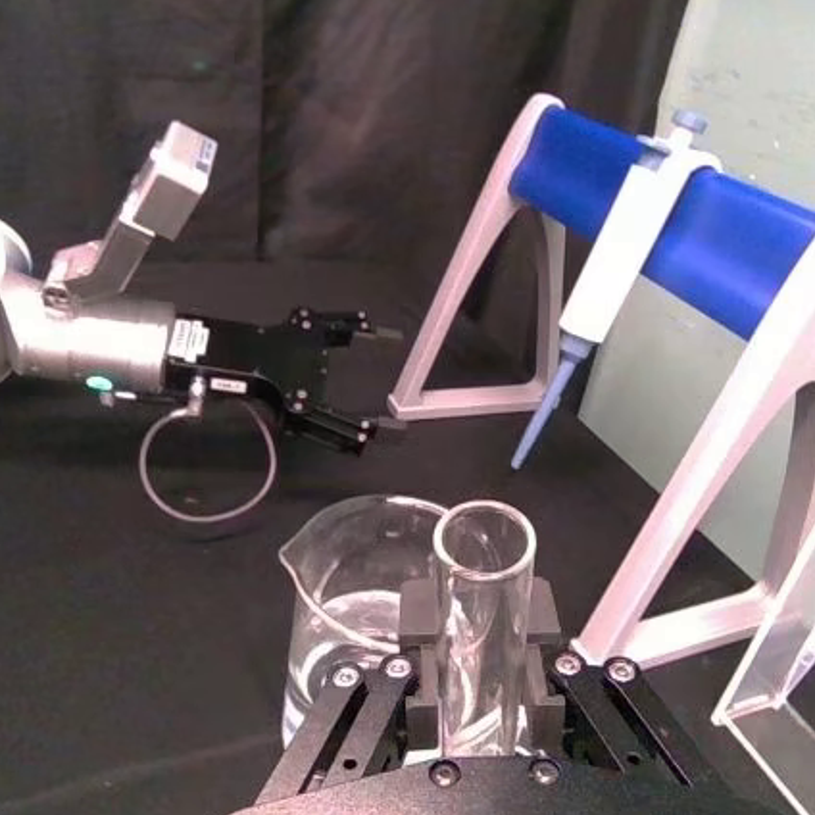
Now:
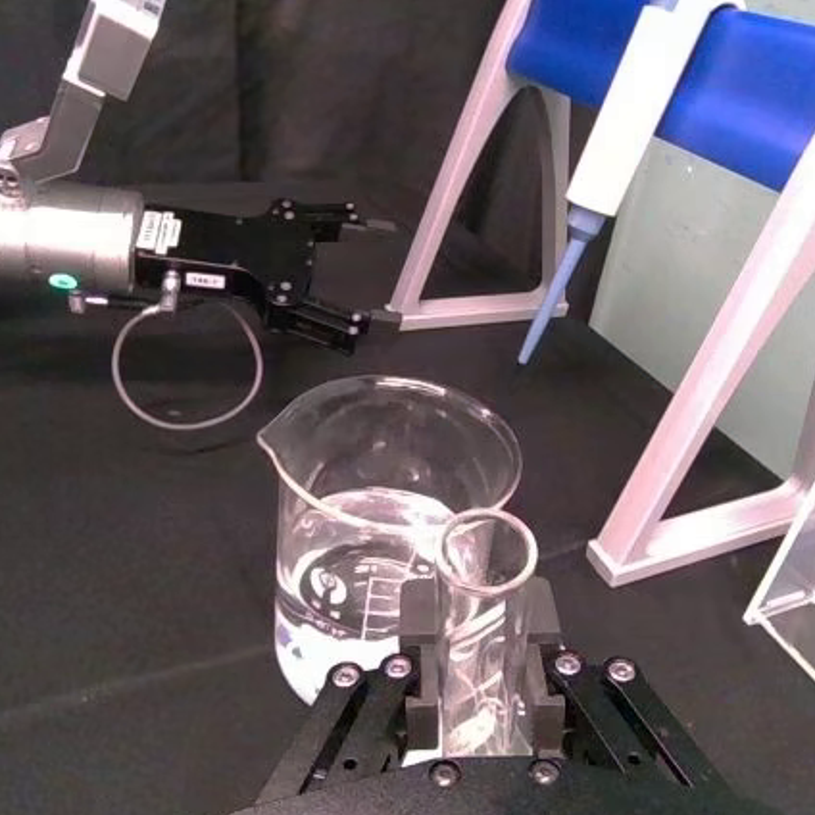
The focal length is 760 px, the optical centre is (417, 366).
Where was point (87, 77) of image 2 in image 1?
[141, 221]
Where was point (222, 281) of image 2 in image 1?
[243, 386]
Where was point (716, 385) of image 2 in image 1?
[688, 508]
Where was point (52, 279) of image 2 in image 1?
[90, 381]
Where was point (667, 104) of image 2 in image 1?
[651, 250]
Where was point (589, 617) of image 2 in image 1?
hidden
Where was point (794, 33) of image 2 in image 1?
[762, 201]
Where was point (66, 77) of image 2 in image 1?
[121, 219]
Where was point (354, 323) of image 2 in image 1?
[363, 430]
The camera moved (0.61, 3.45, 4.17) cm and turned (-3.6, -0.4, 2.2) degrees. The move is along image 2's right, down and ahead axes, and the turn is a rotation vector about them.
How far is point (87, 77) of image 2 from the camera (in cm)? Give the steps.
Same point in image 1: (141, 221)
Lens distortion: small
Corrected for the turn = (141, 221) rotated by (3.6, 0.4, -2.2) degrees = (137, 182)
Shift in y = 182 − 77 = 105 px
Pixels from centre = 182 − 366 = -184 px
Depth = (focal length × move down − pixels from centre × move ahead) ÷ shift = (760 × 3.45 − (-184) × 4.17) ÷ 105 = (2622 − (-767.28)) ÷ 105 = 3389.28 ÷ 105 = 32.3 cm
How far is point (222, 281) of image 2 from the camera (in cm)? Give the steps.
Same point in image 1: (243, 386)
Lens distortion: small
Corrected for the turn = (243, 386) rotated by (3.6, 0.4, -2.2) degrees = (249, 345)
Shift in y = 345 − 281 = 64 px
Pixels from centre = 345 − 366 = -21 px
Depth = (focal length × move down − pixels from centre × move ahead) ÷ shift = (760 × 3.45 − (-21) × 4.17) ÷ 64 = (2622 − (-87.57)) ÷ 64 = 2709.57 ÷ 64 = 42.3 cm
